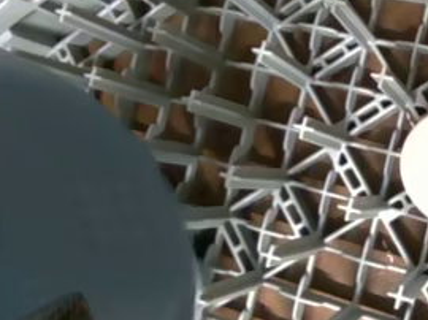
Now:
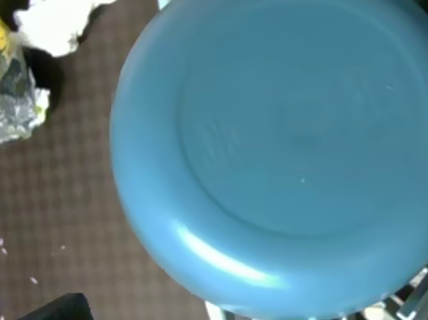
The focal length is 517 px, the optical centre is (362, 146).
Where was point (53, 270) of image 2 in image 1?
out of view
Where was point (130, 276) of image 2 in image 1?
out of view
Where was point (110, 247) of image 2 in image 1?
out of view
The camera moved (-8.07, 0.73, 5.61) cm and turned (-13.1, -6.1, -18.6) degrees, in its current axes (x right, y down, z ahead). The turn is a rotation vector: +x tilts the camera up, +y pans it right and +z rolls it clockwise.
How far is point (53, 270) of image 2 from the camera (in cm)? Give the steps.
Same point in image 1: out of view, so can't triangulate
Depth ≈ 45.4 cm
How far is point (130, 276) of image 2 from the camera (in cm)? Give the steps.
Same point in image 1: out of view, so can't triangulate
Depth ≈ 42.6 cm
